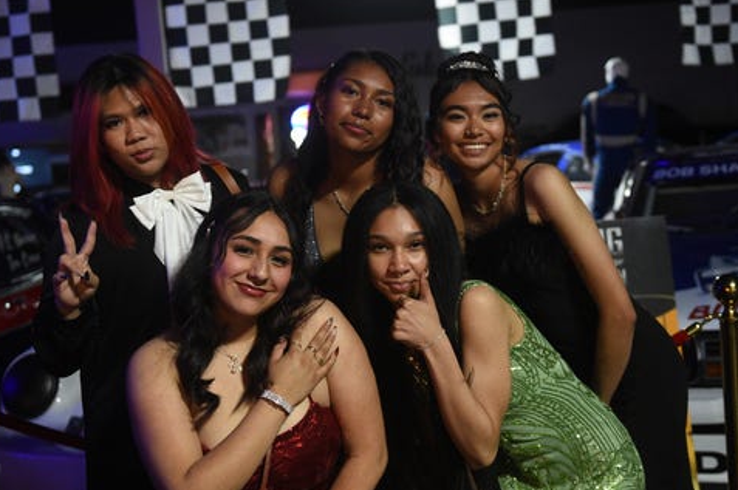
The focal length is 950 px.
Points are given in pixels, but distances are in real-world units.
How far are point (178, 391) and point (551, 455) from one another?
0.84m

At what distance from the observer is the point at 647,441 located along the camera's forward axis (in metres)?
2.90

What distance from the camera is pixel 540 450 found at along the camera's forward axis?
2139 mm

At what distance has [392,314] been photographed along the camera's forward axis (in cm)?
224

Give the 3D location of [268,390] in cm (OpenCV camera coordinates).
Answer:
(-21, 30, 198)

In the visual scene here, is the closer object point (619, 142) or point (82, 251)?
point (82, 251)

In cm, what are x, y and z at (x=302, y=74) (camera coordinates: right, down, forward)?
(-112, -287, 1596)

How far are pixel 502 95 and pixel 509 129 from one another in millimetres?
104

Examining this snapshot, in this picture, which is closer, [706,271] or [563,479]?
[563,479]

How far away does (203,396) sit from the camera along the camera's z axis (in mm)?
2019

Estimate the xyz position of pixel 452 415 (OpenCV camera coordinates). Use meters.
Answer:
(0.17, 0.36, 2.01)

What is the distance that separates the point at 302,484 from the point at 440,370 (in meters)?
0.39

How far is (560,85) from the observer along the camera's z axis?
17761 mm

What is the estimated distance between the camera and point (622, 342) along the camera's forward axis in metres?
2.68

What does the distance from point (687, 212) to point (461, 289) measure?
12.7ft

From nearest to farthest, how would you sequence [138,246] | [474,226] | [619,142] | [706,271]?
[138,246] < [474,226] < [706,271] < [619,142]

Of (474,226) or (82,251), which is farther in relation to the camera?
(474,226)

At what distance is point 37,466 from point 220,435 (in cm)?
172

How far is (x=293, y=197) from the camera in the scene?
115 inches

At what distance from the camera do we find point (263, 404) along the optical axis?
1.96 metres

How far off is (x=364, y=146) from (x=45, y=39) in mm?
4611

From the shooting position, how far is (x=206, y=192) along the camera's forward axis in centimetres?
257

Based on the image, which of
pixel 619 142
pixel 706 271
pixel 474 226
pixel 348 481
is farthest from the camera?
pixel 619 142
